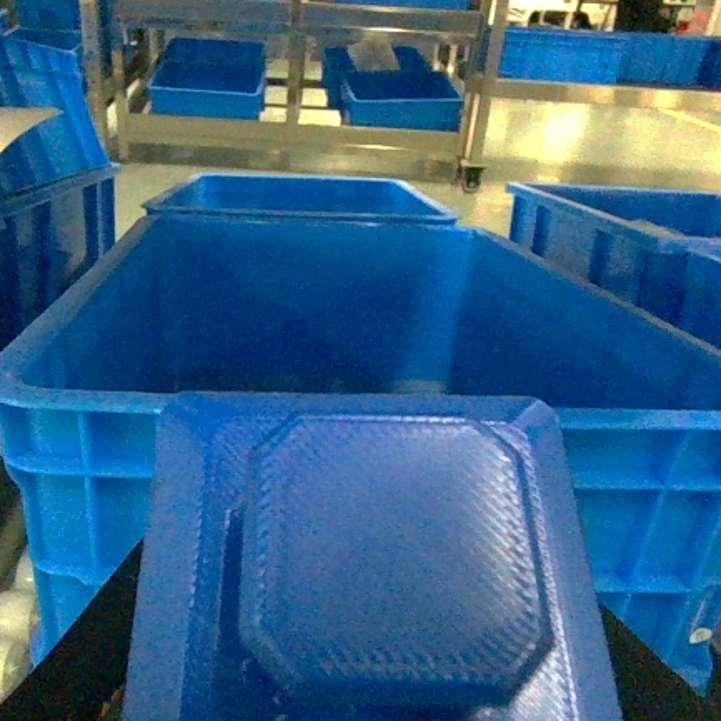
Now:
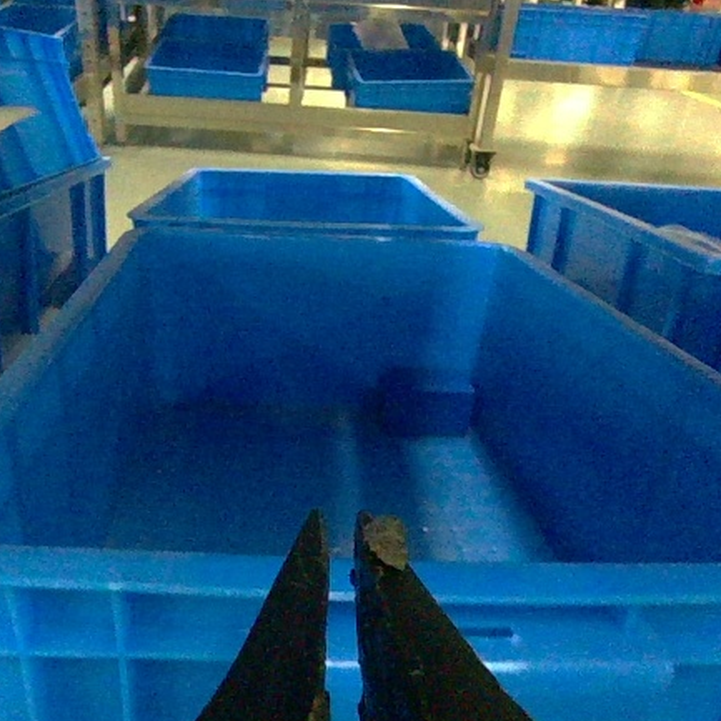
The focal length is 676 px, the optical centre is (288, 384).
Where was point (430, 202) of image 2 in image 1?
[415, 199]
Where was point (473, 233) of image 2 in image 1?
[452, 221]
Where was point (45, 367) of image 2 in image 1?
[86, 300]
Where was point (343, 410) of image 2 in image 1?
[336, 381]
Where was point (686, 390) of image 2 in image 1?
[619, 326]
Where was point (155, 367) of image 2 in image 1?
[166, 340]
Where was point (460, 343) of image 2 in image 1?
[441, 319]
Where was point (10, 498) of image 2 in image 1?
hidden
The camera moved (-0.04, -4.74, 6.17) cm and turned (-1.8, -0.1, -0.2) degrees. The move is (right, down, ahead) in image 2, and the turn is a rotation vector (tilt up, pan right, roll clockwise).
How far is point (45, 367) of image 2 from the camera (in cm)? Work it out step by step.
Match in image 1: (86, 300)
Lens distortion: small
With the camera's turn undone = (86, 300) rotated by (1.8, 0.1, 0.2) degrees = (87, 278)
Shift in y = 278 − 367 = -89 px
Pixels from centre = 278 − 384 = -106 px
Depth = (focal length × move down − pixels from centre × move ahead) / shift = (676 × (-4.74) − (-106) × 6.17) / (-89) = (-3204.24 − (-654.02)) / (-89) = -2550.22 / (-89) = 28.7 cm
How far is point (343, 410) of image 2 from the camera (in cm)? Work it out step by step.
Match in image 1: (336, 381)
Lens distortion: small
With the camera's turn undone = (336, 381) rotated by (1.8, 0.1, 0.2) degrees = (337, 360)
Shift in y = 360 − 410 = -50 px
Pixels from centre = 360 − 384 = -24 px
Depth = (focal length × move down − pixels from centre × move ahead) / shift = (676 × (-4.74) − (-24) × 6.17) / (-50) = (-3204.24 − (-148.08)) / (-50) = -3056.16 / (-50) = 61.1 cm
